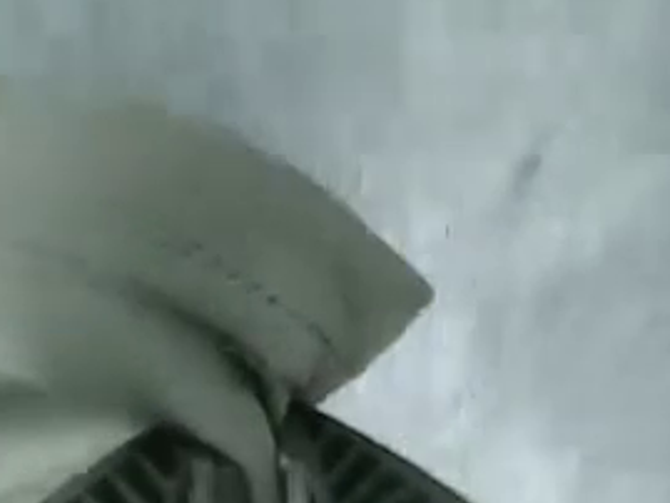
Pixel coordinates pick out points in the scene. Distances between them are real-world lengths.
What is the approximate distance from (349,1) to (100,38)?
1.74 inches

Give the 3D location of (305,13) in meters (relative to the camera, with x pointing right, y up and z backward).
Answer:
(-0.005, 0.041, -0.193)

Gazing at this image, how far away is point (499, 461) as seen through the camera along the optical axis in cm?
22.1

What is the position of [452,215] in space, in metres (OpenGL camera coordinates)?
(0.021, 0.007, -0.205)

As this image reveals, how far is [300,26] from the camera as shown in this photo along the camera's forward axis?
0.637 ft

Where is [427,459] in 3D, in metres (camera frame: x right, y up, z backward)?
(0.018, -0.041, -0.221)

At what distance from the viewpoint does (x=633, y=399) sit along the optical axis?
215mm

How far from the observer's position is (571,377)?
0.703 feet

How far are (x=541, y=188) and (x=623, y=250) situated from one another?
1.9 cm

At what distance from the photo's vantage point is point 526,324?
211 mm

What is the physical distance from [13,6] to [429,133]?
0.249ft

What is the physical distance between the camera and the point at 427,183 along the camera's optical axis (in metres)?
0.203

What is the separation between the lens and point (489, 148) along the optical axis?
0.658 ft

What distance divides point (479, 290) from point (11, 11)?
9.8cm

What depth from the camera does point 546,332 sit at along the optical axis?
0.212 metres

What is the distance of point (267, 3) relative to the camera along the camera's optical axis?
193mm

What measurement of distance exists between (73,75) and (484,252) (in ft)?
0.265
